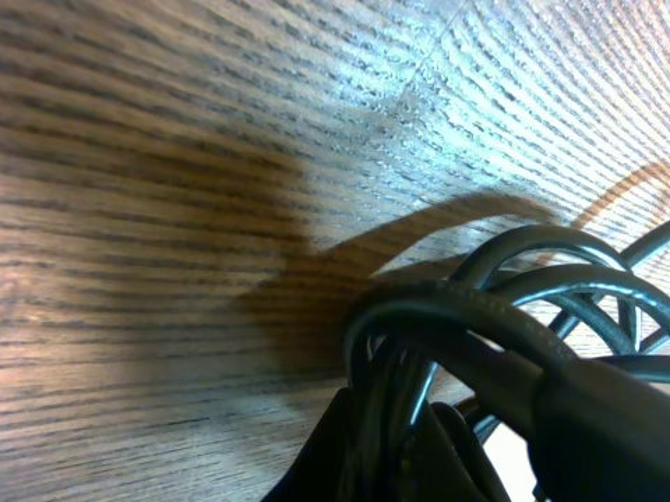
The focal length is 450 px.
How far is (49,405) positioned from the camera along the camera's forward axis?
6.6cm

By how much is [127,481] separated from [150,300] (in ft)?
0.141

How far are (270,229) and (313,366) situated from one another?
0.037 meters

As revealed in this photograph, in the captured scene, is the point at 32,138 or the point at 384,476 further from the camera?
the point at 384,476

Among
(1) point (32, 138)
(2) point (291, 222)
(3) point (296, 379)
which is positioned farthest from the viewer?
(3) point (296, 379)

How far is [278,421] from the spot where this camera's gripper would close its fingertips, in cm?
2.1

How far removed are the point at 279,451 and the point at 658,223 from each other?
14.0 centimetres

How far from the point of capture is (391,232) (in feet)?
0.260

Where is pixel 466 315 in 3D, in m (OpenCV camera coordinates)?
(0.021, 0.010, 0.069)

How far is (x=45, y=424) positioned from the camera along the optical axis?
6.8cm

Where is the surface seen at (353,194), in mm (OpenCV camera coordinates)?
(3, -9, 70)

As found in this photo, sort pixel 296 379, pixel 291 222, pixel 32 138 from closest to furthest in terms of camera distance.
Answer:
pixel 32 138, pixel 291 222, pixel 296 379

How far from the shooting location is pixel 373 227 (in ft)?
0.250

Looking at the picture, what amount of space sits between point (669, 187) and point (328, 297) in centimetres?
11.8

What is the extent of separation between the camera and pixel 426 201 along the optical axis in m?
0.079

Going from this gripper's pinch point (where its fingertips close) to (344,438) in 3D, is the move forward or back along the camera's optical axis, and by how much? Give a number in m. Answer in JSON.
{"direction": "back", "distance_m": 0.024}

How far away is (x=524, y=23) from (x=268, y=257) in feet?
0.171

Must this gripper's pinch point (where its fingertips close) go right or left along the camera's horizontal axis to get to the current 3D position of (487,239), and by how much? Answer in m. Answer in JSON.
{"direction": "right", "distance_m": 0.025}

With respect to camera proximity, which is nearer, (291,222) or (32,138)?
(32,138)

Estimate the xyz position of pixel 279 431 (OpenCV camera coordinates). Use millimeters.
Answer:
(-12, 40, 101)

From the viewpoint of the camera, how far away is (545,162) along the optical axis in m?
0.089

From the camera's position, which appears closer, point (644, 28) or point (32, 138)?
point (32, 138)

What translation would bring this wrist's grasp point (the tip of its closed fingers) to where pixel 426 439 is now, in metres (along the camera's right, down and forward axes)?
(0.005, -0.005, -0.026)

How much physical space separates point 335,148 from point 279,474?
8.8 centimetres

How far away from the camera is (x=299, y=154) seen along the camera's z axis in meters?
0.061

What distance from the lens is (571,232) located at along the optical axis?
0.101 meters

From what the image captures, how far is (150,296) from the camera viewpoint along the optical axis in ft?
0.208
